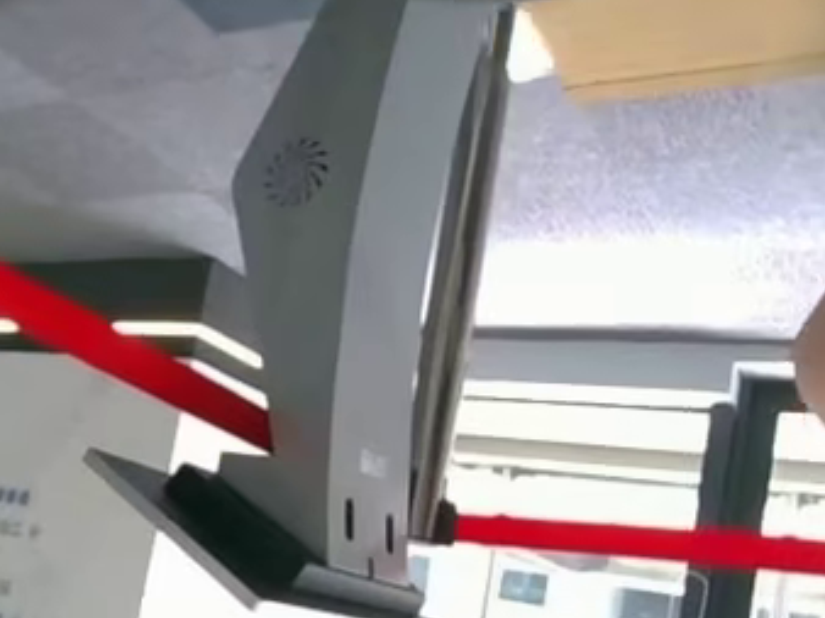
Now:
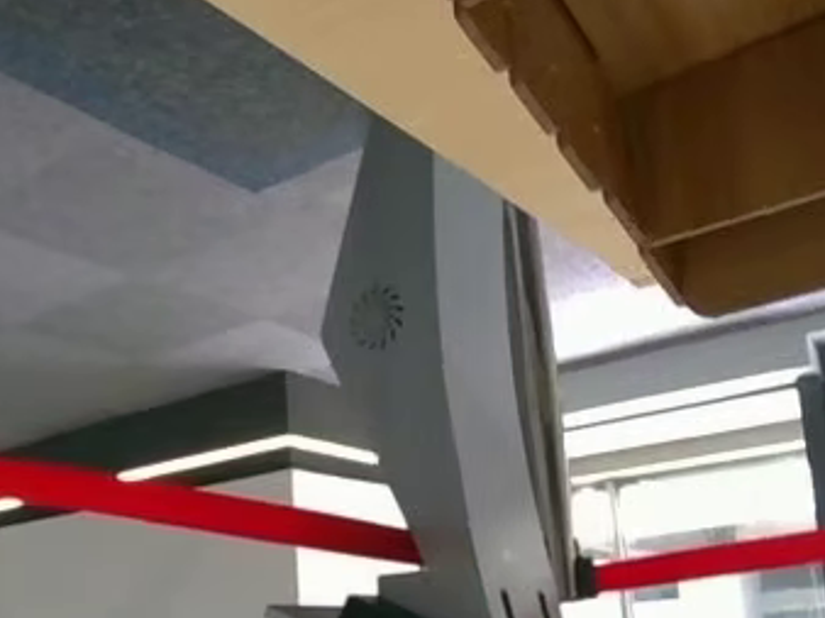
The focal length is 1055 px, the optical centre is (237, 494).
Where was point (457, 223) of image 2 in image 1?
[409, 89]
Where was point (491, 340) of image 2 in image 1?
[414, 236]
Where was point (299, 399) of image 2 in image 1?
[217, 291]
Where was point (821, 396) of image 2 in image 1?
[730, 432]
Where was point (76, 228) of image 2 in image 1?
[22, 22]
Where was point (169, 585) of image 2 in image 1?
[39, 448]
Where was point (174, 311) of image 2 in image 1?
[111, 155]
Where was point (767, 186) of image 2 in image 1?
out of view
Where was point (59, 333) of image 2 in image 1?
out of view
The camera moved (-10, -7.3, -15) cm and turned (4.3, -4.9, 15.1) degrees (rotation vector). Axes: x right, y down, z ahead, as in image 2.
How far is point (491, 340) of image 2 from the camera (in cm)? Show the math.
In image 1: (414, 236)
Lens distortion: small
With the camera's turn undone = (414, 236) rotated by (-4.3, 4.9, -15.1) degrees = (440, 266)
Shift in y = 266 - 340 = -74 px
Pixels from centre = 266 - 494 = -228 px
Depth = (focal length * move down - pixels from centre * move ahead) / shift = (1055 * (-7.3) - (-228) * (-15)) / (-74) = (-7701.5 - 3420) / (-74) = -11121.5 / (-74) = 150.3 cm
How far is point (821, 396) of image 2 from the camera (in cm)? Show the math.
In image 1: (730, 432)
Lens distortion: small
With the camera's turn undone = (730, 432) rotated by (-4.3, 4.9, -15.1) degrees = (816, 366)
Shift in y = 366 - 396 = -30 px
Pixels from centre = 366 - 494 = -128 px
Depth = (focal length * move down - pixels from centre * move ahead) / shift = (1055 * (-7.3) - (-128) * (-15)) / (-30) = (-7701.5 - 1920) / (-30) = -9621.5 / (-30) = 320.7 cm
